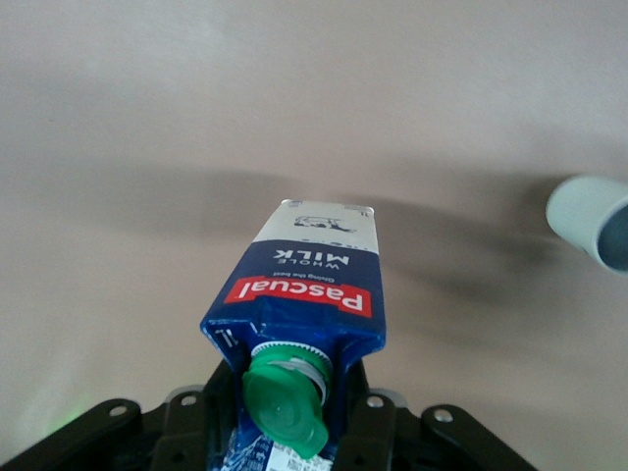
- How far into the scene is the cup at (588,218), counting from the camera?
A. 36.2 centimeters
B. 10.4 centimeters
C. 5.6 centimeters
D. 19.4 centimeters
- A
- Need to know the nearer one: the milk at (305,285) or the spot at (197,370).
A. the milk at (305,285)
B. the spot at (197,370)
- A
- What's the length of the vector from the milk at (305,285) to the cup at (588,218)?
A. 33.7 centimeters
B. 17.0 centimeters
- A
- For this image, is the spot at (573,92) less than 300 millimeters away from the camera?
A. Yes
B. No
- B
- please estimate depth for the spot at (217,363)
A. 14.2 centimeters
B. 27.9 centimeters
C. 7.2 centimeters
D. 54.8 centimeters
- D
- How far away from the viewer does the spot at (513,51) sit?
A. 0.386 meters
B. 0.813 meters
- A
